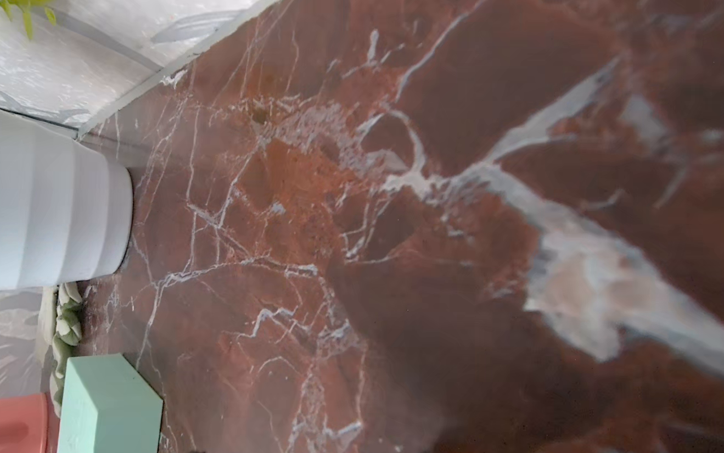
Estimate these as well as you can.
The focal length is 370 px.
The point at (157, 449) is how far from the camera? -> 19.5 cm
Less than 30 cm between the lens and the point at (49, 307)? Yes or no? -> no
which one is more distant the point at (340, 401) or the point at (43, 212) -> the point at (43, 212)
